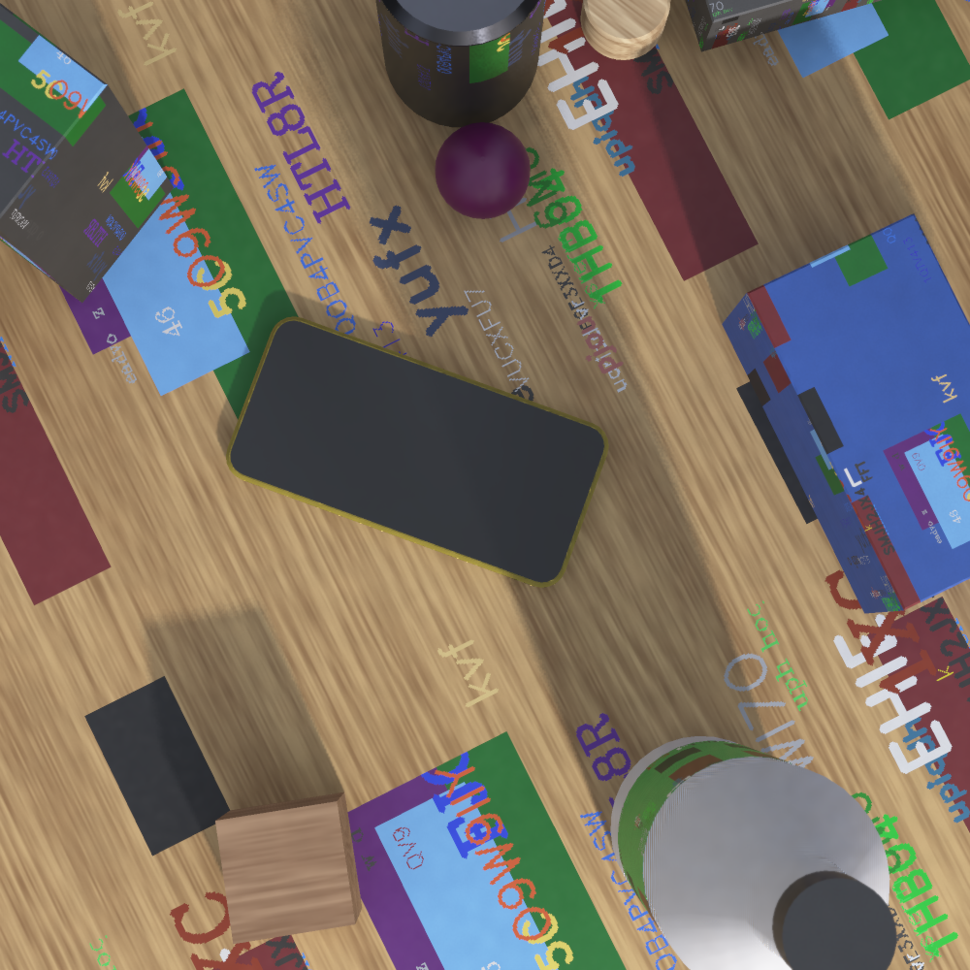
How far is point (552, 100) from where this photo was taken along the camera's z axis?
83.3cm

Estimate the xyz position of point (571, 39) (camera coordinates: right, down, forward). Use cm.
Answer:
(3.7, -19.1, 83.6)

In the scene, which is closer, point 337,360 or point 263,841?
point 263,841

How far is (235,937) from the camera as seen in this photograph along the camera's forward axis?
0.756 meters

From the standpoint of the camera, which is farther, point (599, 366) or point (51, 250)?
point (599, 366)

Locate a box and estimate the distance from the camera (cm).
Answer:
[871,407], 74.7 cm

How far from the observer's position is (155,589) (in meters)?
0.815

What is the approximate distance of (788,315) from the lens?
0.750 m

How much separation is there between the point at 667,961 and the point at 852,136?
14.04 inches

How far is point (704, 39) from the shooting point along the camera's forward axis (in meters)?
0.820

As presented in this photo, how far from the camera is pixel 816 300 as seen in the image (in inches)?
29.54

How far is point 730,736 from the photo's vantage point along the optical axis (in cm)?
81.2

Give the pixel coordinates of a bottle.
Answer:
(753, 860)

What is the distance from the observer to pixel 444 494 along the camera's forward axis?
2.660ft

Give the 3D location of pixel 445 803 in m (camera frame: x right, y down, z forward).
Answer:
(-0.016, 0.132, 0.809)

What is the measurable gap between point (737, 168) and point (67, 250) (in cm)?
28.4

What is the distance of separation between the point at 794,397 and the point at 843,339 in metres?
0.029

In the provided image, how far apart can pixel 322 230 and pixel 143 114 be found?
0.092 m

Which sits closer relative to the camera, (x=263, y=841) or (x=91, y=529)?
(x=263, y=841)
